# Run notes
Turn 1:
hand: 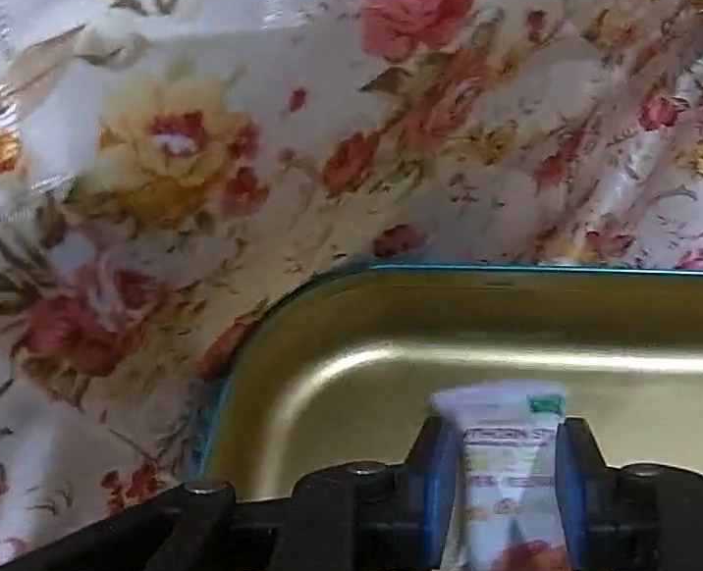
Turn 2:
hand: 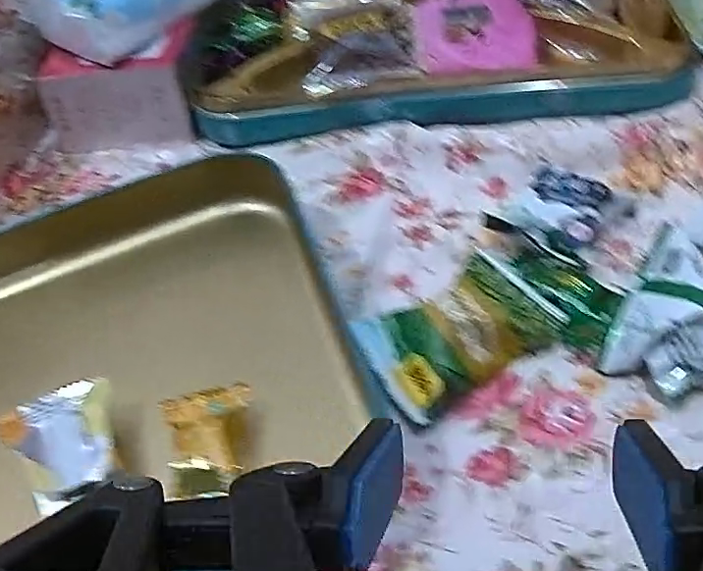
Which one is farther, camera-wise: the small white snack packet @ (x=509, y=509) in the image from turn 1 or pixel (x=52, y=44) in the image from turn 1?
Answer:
The small white snack packet @ (x=509, y=509) in the image from turn 1.
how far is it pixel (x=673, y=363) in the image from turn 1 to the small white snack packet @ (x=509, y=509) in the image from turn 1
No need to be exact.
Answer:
Around 8 cm.
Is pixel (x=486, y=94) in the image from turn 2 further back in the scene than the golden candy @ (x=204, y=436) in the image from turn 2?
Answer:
Yes.
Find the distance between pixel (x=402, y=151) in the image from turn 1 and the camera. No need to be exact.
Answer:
Around 15 cm.
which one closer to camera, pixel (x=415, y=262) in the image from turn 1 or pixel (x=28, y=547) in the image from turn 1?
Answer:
Pixel (x=28, y=547) in the image from turn 1.
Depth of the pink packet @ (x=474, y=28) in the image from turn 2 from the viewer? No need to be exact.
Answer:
Around 40 cm.
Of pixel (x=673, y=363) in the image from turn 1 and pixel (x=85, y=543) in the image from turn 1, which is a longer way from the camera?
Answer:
Pixel (x=673, y=363) in the image from turn 1.
